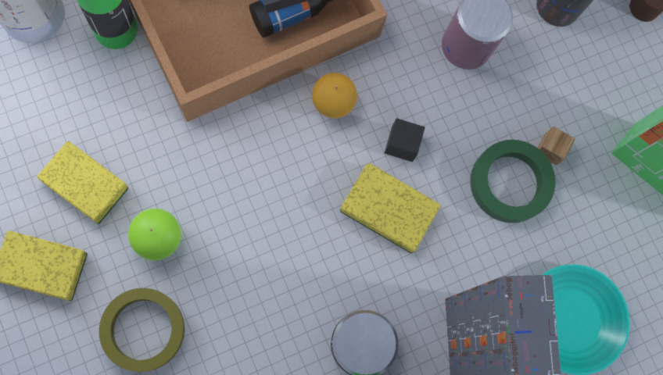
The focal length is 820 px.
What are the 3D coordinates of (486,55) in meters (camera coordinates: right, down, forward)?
(0.213, -0.181, 1.122)

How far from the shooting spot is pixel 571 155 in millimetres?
1153

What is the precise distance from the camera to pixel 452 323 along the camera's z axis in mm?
1054

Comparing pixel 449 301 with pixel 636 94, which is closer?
pixel 449 301

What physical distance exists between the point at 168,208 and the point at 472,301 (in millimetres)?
421

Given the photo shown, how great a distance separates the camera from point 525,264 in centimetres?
111.3

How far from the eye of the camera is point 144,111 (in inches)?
44.02

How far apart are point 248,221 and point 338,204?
12.4cm

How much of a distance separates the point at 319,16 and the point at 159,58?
9.62 inches

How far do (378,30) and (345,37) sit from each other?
64mm

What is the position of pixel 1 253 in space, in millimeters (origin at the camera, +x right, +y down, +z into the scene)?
(-418, 84, 1036)

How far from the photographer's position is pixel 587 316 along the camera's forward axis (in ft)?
3.61

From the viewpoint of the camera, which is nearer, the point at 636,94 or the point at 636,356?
the point at 636,356

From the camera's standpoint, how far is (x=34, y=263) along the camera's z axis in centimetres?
103.7

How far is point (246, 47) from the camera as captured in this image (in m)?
1.15

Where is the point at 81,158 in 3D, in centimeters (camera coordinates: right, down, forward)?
(-32.7, -3.7, 106.8)

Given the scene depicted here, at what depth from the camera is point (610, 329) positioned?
1093 millimetres

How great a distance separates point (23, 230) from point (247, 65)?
0.37m

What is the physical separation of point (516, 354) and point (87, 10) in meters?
0.66

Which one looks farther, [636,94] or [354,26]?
[636,94]

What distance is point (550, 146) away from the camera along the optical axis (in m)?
1.12
